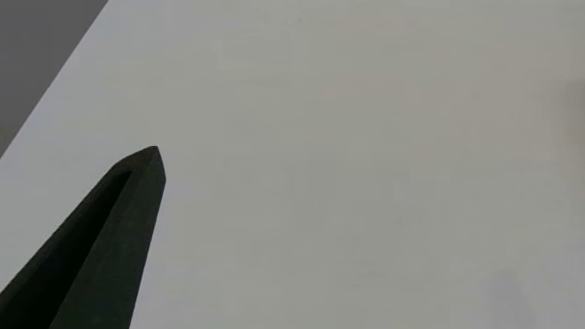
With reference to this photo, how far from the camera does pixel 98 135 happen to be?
417mm

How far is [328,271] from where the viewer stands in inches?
12.87

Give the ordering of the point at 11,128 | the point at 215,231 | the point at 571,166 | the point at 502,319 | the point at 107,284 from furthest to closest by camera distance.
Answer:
the point at 11,128
the point at 571,166
the point at 215,231
the point at 502,319
the point at 107,284

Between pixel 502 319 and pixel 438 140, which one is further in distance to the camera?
pixel 438 140

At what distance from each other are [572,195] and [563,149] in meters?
0.047

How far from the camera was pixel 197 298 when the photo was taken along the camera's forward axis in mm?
317

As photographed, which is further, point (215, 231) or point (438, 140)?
point (438, 140)

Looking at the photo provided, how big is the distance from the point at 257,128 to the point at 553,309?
23.2cm

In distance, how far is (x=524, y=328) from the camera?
29.5 cm

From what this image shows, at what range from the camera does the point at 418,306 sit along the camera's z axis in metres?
0.308

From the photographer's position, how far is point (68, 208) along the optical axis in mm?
365

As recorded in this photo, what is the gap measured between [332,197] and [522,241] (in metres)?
0.122

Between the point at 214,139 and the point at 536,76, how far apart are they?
0.267 meters

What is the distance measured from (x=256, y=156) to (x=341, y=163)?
5.9 cm

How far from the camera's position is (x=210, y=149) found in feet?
1.326

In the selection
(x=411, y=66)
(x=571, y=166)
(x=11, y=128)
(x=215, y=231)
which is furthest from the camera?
(x=11, y=128)

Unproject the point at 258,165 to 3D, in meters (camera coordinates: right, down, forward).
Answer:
(-0.022, 0.001, 0.391)

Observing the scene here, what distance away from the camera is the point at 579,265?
1.058ft

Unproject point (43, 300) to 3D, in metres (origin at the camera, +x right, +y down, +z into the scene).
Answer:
(-0.036, 0.020, 0.086)

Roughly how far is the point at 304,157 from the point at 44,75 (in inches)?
28.08

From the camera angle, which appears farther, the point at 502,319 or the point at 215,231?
the point at 215,231

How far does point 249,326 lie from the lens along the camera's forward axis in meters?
0.303

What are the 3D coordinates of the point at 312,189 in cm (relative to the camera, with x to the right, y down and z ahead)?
(1.4, 1.7, 37.3)
